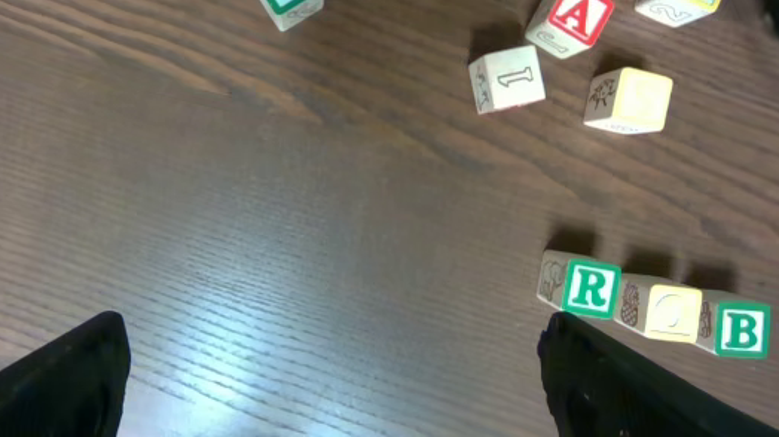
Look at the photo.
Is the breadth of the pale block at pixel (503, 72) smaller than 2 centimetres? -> no
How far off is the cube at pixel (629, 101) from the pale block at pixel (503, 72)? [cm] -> 7.2 centimetres
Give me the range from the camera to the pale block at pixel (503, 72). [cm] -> 25.9 centimetres
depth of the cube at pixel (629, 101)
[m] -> 0.261 metres
